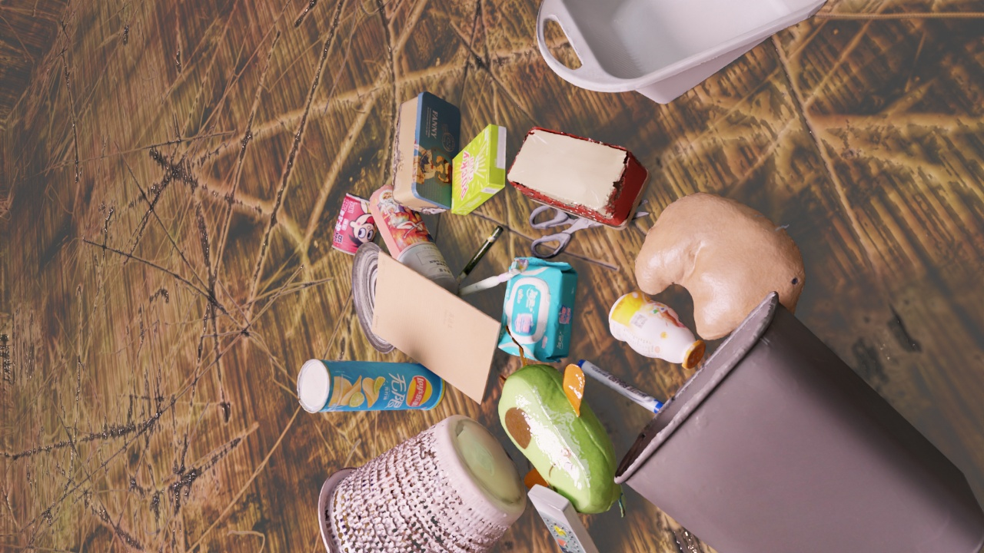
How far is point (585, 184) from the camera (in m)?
0.842
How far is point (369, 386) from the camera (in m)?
0.948
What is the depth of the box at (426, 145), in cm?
106.8
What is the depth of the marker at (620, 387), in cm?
83.4
